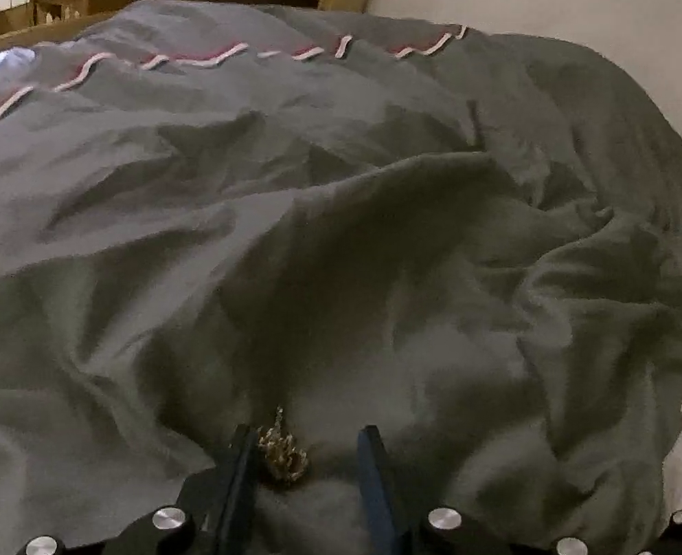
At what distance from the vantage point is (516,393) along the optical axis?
15.6cm

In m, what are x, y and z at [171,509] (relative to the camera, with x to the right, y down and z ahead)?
(-0.034, 0.046, 0.071)

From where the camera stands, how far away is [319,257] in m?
0.16

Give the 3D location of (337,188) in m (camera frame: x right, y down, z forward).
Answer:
(-0.001, -0.037, 0.174)

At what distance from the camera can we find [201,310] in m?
0.13

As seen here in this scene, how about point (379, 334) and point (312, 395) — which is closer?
point (312, 395)

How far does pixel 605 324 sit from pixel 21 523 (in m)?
0.26

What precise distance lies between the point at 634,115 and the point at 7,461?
62.2cm

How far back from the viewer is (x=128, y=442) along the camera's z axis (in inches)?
4.26

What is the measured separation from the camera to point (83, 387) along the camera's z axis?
114 mm

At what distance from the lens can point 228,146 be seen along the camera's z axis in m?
0.21

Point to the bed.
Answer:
(108, 267)

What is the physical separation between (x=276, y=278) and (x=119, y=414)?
7.0cm

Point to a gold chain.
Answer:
[281, 454]

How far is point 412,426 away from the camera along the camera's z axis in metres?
0.14

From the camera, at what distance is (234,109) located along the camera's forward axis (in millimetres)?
223

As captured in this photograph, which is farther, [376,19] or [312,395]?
[376,19]

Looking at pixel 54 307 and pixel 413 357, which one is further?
pixel 413 357

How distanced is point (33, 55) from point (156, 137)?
0.966ft
